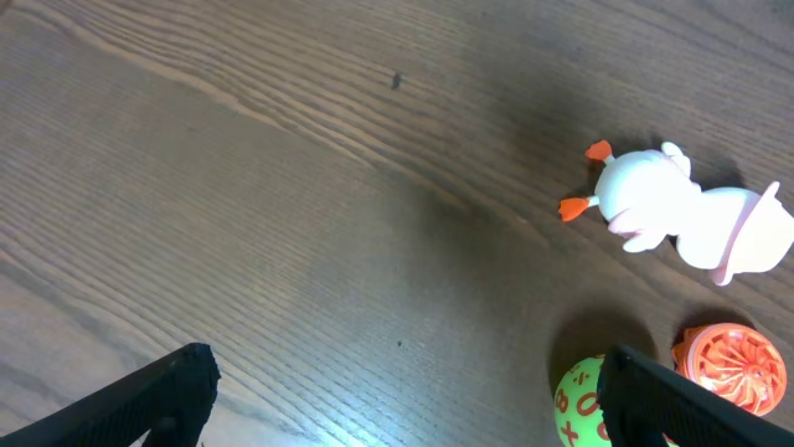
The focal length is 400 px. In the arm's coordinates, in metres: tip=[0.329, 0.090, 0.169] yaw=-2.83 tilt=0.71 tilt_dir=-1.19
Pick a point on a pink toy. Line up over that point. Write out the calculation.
Pink toy: pixel (732, 224)
Where the gripper would land: (413, 342)
Error right in the picture ~ 0.183 m
Error up in the picture ~ 0.067 m
Picture right, in the arm's axes = (cos(yaw), sin(yaw)) = (cos(-2.83), sin(-2.83)) = (-0.952, -0.307)
Picture up, in the arm's axes = (-sin(yaw), cos(yaw)) = (0.307, -0.952)
Move = error right * picture right + error up * picture up = 0.183 * (-0.952, -0.307) + 0.067 * (0.307, -0.952) = (-0.154, -0.120) m
New position = tip + move = (0.329, 0.090) + (-0.154, -0.120) = (0.175, -0.030) m
Distance to move = sqrt((-0.154)**2 + (-0.120)**2) = 0.195 m
Lined up to begin with (within 0.02 m)? 0.195 >= 0.02, so no
